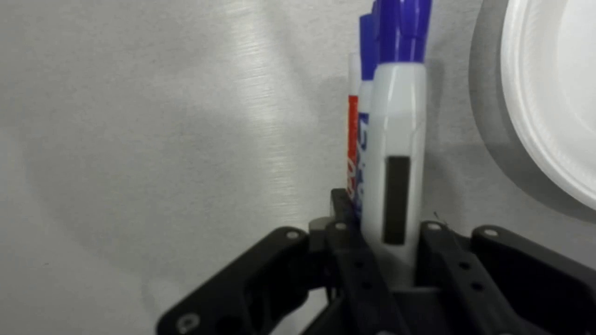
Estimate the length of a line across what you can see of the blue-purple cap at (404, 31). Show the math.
Real size: about 1.5 cm
Edge pixels: (378, 31), (427, 31)
Size in pixels = 427 - 378 = 49 px
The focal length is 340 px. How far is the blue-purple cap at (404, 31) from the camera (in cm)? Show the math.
Depth = focal length * real size / size in pixels = 340 * 1.5 / 49 = 10.4 cm
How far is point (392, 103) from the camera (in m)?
0.112
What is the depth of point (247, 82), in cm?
24.2
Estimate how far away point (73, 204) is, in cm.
31.4
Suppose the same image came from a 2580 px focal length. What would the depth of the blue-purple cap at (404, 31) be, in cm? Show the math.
Depth = focal length * real size / size in pixels = 2580 * 1.5 / 49 = 79.0 cm
